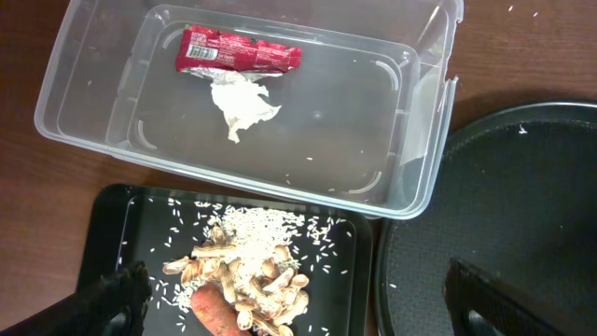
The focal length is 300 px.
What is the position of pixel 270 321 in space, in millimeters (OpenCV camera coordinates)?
(-28, 151, 299)

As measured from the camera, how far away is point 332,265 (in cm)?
30.7

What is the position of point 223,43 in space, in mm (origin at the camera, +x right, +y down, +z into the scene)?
(-85, -141, 341)

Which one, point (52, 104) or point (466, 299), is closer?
point (466, 299)

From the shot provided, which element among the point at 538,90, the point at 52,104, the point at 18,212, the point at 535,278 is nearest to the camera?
the point at 52,104

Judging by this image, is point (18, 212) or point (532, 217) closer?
point (532, 217)

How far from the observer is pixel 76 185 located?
0.34 m

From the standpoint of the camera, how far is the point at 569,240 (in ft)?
0.96

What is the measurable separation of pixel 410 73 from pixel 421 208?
18.0 cm

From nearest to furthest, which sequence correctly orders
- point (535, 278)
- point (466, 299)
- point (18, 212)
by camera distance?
1. point (466, 299)
2. point (535, 278)
3. point (18, 212)

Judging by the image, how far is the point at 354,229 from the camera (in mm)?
311

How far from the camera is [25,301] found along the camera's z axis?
1.080 ft

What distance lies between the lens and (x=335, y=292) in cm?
30.2

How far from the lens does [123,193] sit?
1.055ft

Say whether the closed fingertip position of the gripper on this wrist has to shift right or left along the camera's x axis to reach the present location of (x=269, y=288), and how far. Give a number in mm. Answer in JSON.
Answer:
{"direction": "left", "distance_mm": 28}

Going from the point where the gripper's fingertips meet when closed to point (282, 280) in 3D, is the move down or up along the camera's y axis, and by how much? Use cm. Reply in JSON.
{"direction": "down", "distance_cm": 7.5}

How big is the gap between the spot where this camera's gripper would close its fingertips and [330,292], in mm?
229

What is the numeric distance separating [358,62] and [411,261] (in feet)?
0.72

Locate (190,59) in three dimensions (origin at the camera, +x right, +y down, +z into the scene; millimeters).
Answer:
(-123, -124, 342)

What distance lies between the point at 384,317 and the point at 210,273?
0.18 metres

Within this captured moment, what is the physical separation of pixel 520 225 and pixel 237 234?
0.28 metres

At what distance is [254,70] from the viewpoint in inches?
13.19

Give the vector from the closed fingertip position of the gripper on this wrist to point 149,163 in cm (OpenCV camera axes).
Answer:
(-11.6, -3.8, 14.2)

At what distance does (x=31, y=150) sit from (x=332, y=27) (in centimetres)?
38.2

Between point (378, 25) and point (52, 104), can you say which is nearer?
point (52, 104)

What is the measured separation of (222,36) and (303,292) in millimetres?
291

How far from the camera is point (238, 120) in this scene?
1.013ft
